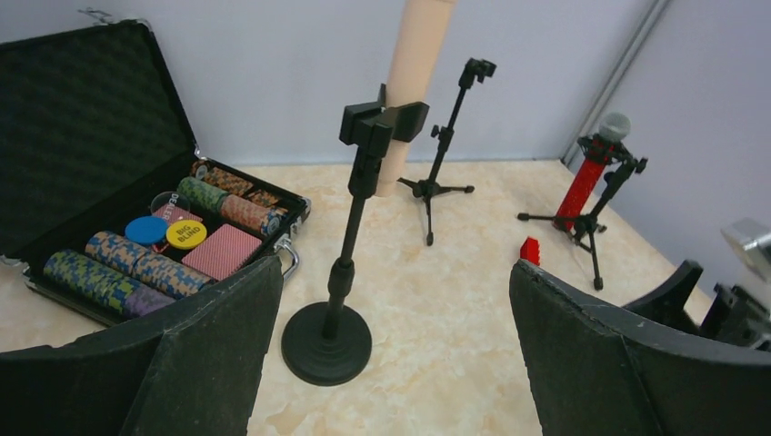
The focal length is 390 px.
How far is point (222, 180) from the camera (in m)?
0.61
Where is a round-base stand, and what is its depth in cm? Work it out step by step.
Position in the image: (325, 361)
Edges: (281, 343), (371, 343)
Apparent size = 371 − 281 = 90 px
Actual size ≈ 10.8 cm
Distance from the camera = focal length × actual size / apparent size = 390 × 10.8 / 90 = 46.8 cm
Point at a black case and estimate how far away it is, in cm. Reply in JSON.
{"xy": [100, 147], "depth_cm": 50.6}
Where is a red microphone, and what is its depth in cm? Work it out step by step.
Position in the image: (603, 141)
Edges: (555, 215), (617, 113)
Apparent size = √((617 − 555)² + (215 − 113)²) = 119 px
Actual size ≈ 21.6 cm
Distance from the camera = focal length × actual size / apparent size = 390 × 21.6 / 119 = 70.8 cm
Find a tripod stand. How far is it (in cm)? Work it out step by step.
Position in the image: (633, 167)
Edges: (572, 238), (644, 158)
Apparent size = √((644 − 572)² + (238 − 158)²) = 108 px
Actual size ≈ 18.4 cm
Distance from the camera = focal length × actual size / apparent size = 390 × 18.4 / 108 = 66.4 cm
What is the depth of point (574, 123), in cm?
100.7
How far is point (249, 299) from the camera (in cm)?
11.7
